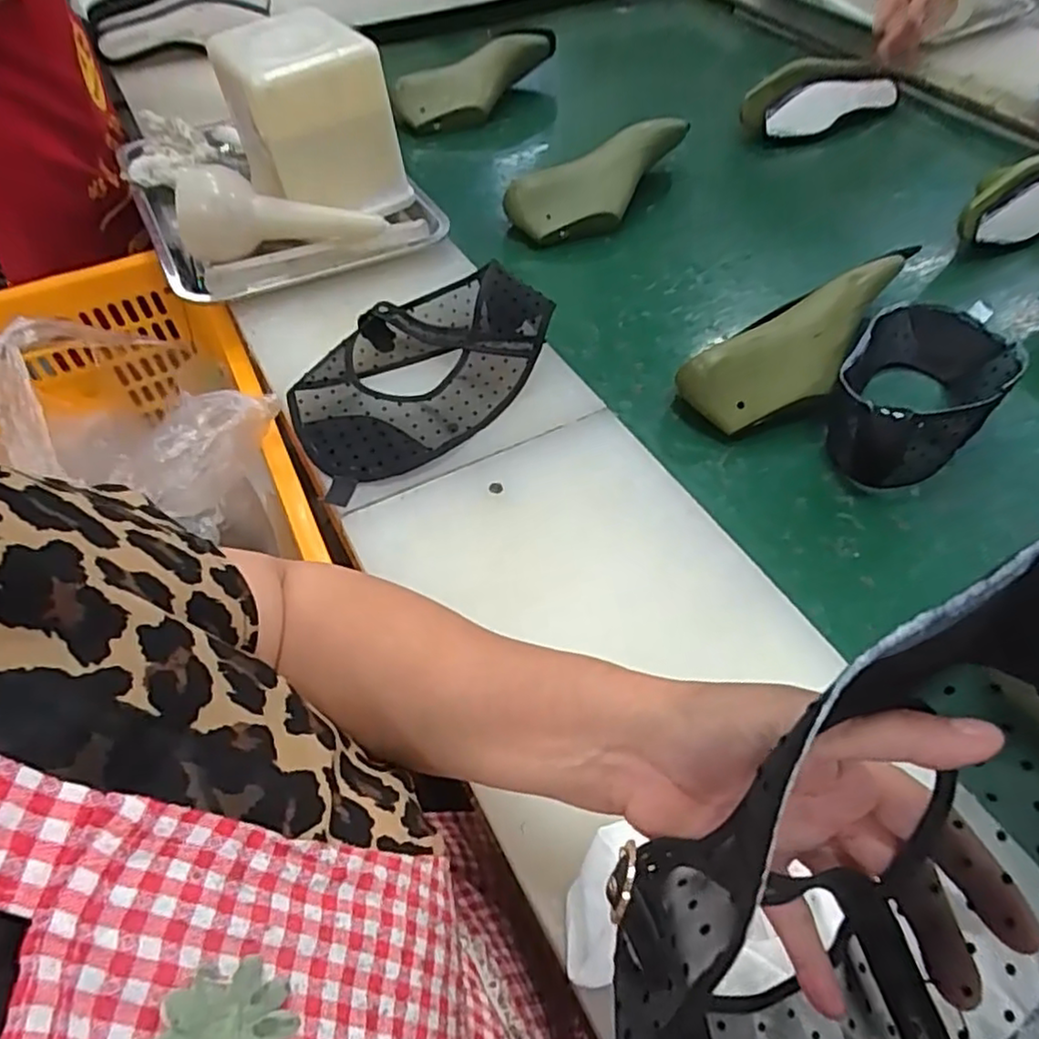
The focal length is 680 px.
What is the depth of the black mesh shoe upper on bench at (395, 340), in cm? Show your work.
Edges: (296, 436), (553, 303)
Real size ≈ 24.9 cm
Size in pixels = √((553 − 296)² + (436 − 303)²) = 289 px
Distance from the camera = focal length × real size ÷ size in pixels = 680 × 24.9 ÷ 289 = 58.6 cm
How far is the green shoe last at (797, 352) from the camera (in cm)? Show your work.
Edges: (675, 382), (919, 249)
Real size ≈ 26.4 cm
Size in pixels = √((919 − 675)² + (382 − 249)²) = 278 px
Distance from the camera = focal length × real size ÷ size in pixels = 680 × 26.4 ÷ 278 = 64.6 cm
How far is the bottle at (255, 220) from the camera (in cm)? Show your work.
Edges: (183, 248), (384, 219)
Real size ≈ 20.8 cm
Size in pixels = √((384 − 183)² + (248 − 219)²) = 203 px
Distance from the camera = focal length × real size ÷ size in pixels = 680 × 20.8 ÷ 203 = 69.7 cm
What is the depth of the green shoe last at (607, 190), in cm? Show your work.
Edges: (504, 213), (689, 129)
Real size ≈ 25.3 cm
Size in pixels = √((689 − 504)² + (213 − 129)²) = 203 px
Distance from the camera = focal length × real size ÷ size in pixels = 680 × 25.3 ÷ 203 = 84.7 cm
